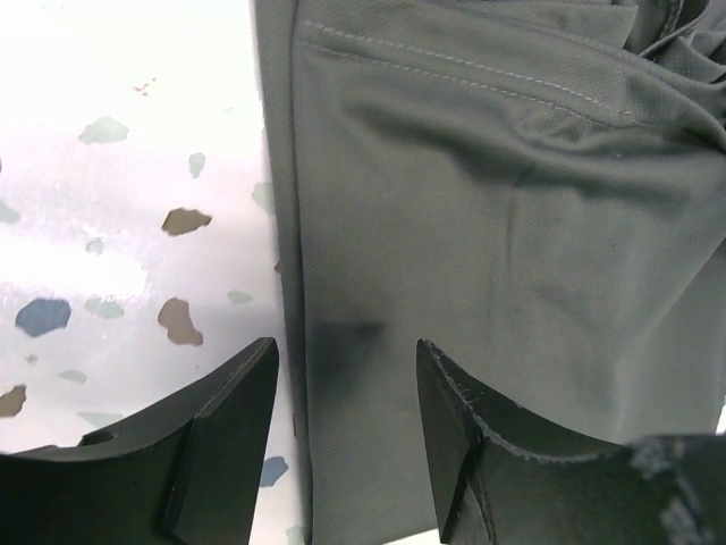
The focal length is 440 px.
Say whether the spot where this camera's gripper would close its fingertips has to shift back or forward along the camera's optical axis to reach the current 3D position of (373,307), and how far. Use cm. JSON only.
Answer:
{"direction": "forward", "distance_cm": 2.8}

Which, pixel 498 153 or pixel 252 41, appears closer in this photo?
pixel 252 41

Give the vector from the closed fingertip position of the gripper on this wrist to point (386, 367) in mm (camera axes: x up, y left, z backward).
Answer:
(-13, -15, -36)

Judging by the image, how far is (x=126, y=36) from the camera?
0.131m

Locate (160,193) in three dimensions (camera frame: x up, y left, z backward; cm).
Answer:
(2.7, 6.8, -14.3)

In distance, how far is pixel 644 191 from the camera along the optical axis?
0.666 feet

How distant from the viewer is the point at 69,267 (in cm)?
14.0

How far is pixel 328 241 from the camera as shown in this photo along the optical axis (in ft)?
0.539

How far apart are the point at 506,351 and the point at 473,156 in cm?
8.9

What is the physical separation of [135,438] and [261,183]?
10.0cm

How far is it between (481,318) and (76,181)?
159 millimetres

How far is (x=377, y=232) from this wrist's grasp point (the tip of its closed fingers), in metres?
0.048

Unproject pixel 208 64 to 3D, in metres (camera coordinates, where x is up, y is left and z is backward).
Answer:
(0.067, 0.051, -0.139)

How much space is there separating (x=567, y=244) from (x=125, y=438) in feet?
0.613

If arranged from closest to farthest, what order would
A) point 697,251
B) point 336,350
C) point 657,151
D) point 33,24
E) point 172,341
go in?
point 33,24 → point 172,341 → point 336,350 → point 657,151 → point 697,251

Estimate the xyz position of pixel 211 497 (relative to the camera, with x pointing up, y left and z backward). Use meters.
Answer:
(-0.043, 0.031, -0.086)

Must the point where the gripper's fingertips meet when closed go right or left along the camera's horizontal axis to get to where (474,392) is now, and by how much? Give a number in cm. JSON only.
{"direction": "right", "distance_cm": 3.1}

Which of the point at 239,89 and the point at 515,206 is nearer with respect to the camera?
the point at 239,89

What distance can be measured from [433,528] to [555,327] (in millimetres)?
113

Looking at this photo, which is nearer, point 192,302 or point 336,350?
point 192,302

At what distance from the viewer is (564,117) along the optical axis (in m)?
0.174

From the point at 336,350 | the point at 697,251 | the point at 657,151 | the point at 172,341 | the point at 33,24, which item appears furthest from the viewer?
the point at 697,251

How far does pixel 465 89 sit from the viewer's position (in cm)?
16.5

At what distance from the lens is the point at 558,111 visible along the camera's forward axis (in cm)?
17.2

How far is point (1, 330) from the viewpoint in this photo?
0.138 metres

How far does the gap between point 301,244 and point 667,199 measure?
0.582ft

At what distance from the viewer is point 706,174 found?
0.685ft
